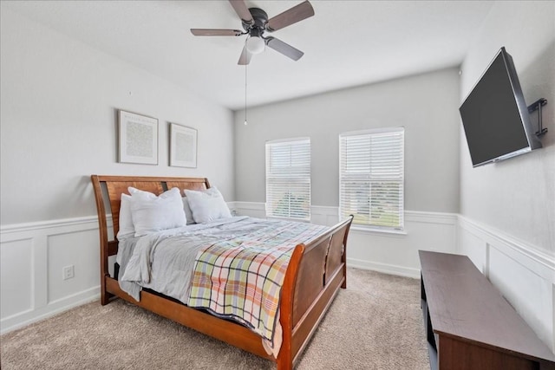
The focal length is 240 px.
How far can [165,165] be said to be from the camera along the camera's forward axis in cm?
340

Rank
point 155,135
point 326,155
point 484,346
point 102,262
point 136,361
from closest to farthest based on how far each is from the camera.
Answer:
point 484,346 < point 136,361 < point 102,262 < point 155,135 < point 326,155

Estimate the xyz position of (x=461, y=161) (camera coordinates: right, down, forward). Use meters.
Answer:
(2.23, -0.28, 2.88)

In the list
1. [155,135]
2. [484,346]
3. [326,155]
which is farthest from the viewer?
[326,155]

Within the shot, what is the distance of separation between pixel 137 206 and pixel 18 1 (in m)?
1.92

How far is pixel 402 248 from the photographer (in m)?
3.27

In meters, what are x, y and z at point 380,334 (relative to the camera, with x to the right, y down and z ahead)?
(0.87, 1.26, 2.00)

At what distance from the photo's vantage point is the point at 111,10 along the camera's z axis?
80.0 inches

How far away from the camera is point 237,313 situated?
5.29 ft

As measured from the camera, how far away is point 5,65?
202cm

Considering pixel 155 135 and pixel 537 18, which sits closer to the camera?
pixel 537 18

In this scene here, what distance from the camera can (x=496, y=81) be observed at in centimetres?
141

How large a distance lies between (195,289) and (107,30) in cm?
256

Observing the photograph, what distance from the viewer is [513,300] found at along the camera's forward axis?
1.49 m

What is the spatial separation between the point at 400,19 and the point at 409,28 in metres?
0.19

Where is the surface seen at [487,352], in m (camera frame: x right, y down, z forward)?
(0.95, 0.76, 1.07)

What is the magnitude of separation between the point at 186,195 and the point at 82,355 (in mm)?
1823

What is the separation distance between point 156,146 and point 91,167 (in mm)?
824

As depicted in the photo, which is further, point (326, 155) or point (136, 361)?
point (326, 155)

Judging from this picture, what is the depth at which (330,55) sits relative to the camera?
272cm

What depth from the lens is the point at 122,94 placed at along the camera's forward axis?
9.41 ft

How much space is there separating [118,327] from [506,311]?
2.81 metres

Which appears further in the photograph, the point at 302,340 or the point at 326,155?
the point at 326,155
